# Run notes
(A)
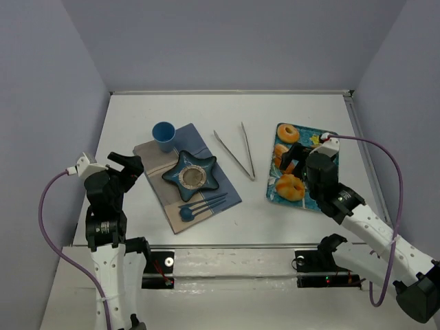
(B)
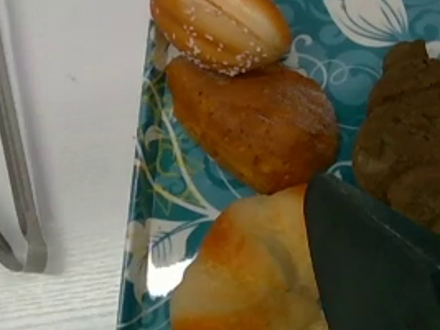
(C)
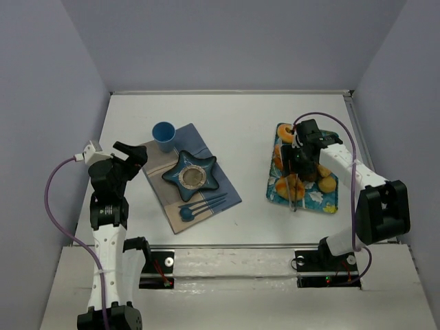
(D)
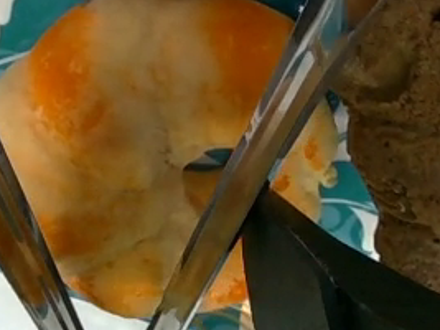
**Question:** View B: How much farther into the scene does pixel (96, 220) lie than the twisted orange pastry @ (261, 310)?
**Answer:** Approx. 7.7 centimeters

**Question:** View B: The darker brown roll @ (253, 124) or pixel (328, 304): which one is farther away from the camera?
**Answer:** The darker brown roll @ (253, 124)

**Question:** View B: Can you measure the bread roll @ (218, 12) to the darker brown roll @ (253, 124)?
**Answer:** Approx. 5.5 centimeters

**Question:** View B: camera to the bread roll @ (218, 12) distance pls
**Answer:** Approx. 29.7 centimeters

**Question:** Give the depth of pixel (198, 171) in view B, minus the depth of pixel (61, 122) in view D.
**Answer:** 16.9 centimeters

